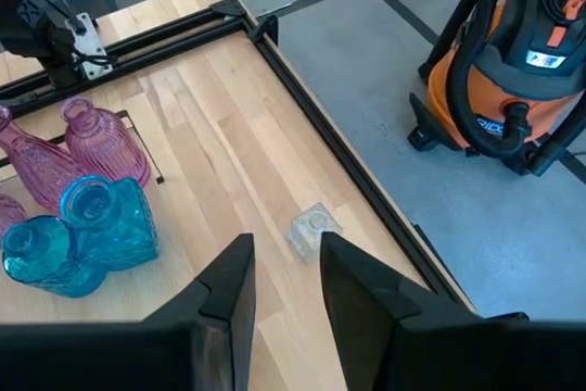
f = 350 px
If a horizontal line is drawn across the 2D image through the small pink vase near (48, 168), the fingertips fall below it.
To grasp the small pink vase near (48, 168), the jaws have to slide left.
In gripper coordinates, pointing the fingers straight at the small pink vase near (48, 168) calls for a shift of 0.216 metres to the left and 0.048 metres down.
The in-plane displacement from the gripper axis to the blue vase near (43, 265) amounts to 0.184 metres to the left and 0.107 metres down.
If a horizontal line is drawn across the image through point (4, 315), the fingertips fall above it.
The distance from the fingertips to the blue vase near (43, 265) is 0.267 metres.
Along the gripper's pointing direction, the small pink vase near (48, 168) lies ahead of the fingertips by 0.251 metres.
